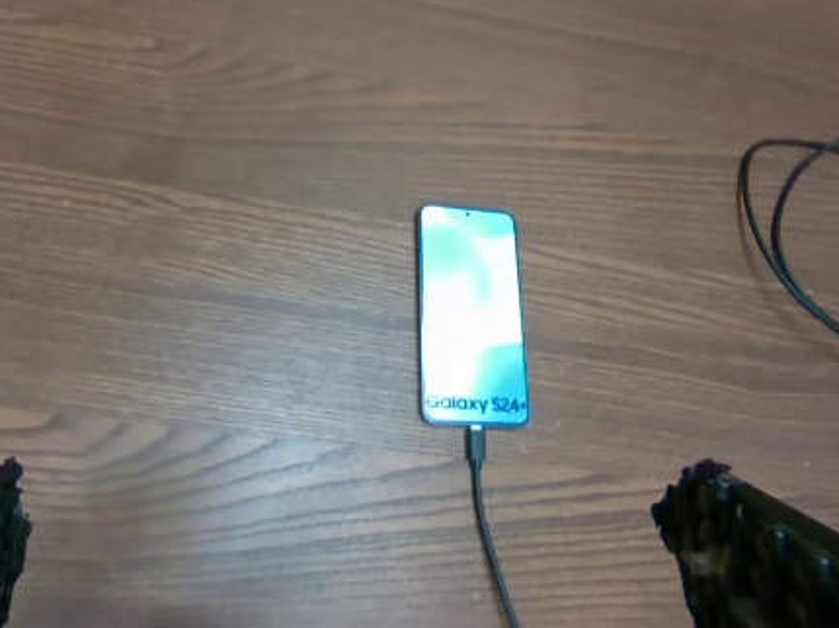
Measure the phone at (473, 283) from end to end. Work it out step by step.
True size ≈ 15.7 cm
Opposite edges: (472, 208), (475, 423)
Size in the image = √((475 - 472)² + (423 - 208)²) = 215 px
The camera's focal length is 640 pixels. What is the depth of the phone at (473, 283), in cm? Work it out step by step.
Depth = focal length × true size / size in the image = 640 × 15.7 / 215 = 46.7 cm
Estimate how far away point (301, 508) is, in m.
0.39
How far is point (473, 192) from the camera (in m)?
0.49
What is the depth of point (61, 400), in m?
0.39
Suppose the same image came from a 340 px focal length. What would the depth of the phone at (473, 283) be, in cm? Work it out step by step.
Depth = focal length × true size / size in the image = 340 × 15.7 / 215 = 24.8 cm
